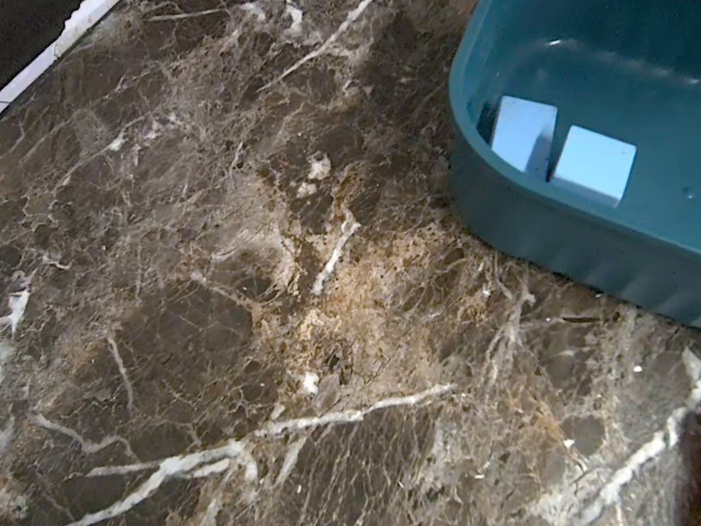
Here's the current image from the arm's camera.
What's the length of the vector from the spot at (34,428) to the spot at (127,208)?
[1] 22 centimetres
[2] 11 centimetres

2

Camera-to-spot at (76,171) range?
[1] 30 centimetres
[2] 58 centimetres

1

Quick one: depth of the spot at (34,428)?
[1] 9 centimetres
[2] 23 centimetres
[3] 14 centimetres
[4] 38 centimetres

2

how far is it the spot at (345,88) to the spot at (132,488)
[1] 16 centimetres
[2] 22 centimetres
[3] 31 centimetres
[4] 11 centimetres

2

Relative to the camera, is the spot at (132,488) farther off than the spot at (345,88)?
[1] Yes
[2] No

2

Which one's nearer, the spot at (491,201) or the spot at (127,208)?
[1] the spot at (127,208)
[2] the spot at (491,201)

2

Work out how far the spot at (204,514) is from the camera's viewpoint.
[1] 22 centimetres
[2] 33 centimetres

1

